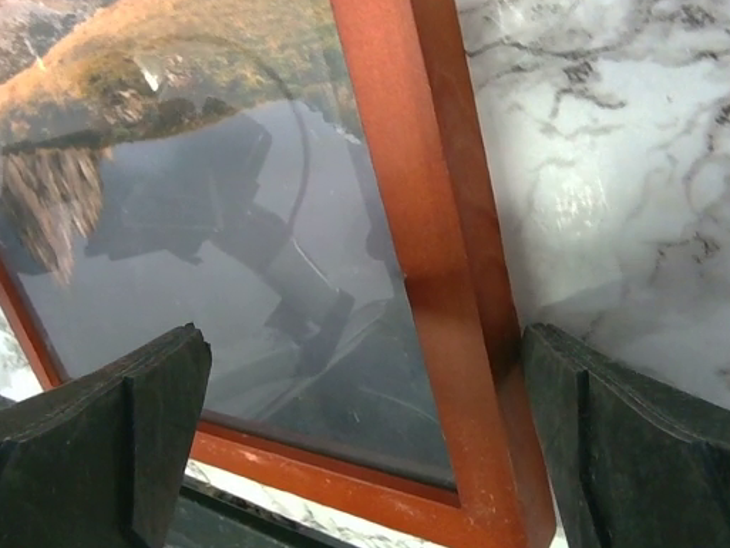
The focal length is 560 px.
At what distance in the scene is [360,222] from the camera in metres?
0.16

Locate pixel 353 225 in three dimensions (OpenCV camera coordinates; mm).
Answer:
(-3, -14, 162)

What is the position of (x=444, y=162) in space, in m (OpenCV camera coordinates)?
(0.018, -0.025, 0.125)

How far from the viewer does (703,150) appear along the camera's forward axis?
0.11 metres

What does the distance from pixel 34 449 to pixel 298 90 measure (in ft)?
0.36

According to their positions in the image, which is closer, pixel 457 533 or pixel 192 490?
pixel 457 533

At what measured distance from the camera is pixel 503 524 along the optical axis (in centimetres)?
16.2

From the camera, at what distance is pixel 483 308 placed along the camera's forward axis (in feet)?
0.45

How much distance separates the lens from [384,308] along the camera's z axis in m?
0.17

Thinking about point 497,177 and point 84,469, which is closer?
point 84,469

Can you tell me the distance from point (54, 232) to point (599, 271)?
0.841 ft

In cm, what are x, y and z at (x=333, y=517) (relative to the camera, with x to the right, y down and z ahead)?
(-1.4, 11.1, 25.7)

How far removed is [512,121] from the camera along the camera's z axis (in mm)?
130

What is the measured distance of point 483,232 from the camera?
0.14m

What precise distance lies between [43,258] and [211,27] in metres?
0.20

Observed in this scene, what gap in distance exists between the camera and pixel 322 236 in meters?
0.17

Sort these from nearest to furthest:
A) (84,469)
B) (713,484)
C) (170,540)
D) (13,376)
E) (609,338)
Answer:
(713,484) → (84,469) → (609,338) → (170,540) → (13,376)

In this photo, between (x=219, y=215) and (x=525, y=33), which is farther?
(x=219, y=215)

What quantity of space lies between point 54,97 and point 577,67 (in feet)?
0.68

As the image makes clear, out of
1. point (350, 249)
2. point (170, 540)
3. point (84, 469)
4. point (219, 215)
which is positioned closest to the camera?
point (84, 469)

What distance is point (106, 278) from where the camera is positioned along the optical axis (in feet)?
0.88

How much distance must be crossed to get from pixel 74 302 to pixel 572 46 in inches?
10.91

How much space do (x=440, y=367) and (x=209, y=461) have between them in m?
0.16
